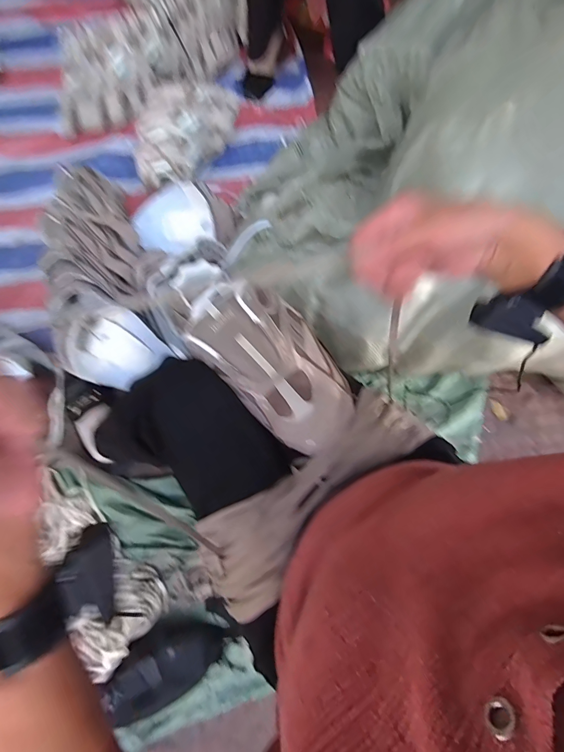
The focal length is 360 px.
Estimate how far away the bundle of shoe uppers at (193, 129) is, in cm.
90.9
